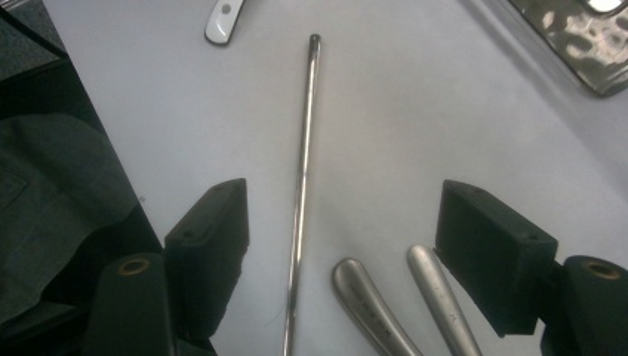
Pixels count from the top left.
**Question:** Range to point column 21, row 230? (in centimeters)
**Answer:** About 19.8 cm

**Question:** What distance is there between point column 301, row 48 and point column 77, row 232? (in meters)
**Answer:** About 0.177 m

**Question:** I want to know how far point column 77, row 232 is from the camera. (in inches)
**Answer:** About 7.8 in

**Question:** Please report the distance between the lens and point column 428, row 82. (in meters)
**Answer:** About 0.188 m

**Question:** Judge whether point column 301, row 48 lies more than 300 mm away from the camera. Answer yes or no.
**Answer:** No

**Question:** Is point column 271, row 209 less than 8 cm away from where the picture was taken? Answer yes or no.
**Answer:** No

